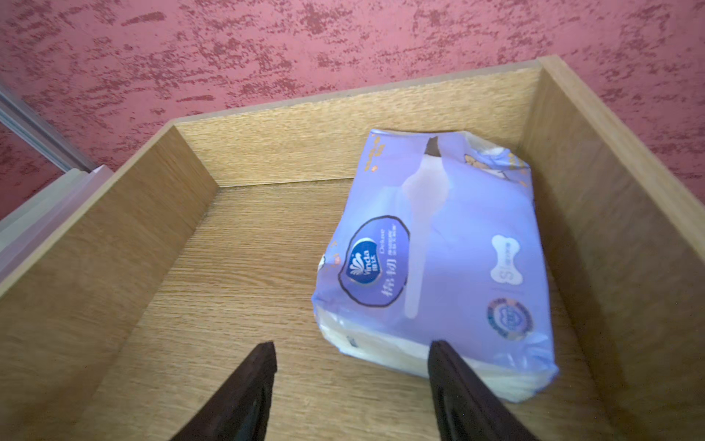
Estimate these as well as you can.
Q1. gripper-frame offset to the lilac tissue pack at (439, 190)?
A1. Right: 0.048 m, up: 0.040 m, forward: 0.064 m.

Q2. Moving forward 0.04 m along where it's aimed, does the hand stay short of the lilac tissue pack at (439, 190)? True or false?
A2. True.

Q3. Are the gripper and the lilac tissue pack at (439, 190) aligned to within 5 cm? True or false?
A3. False.

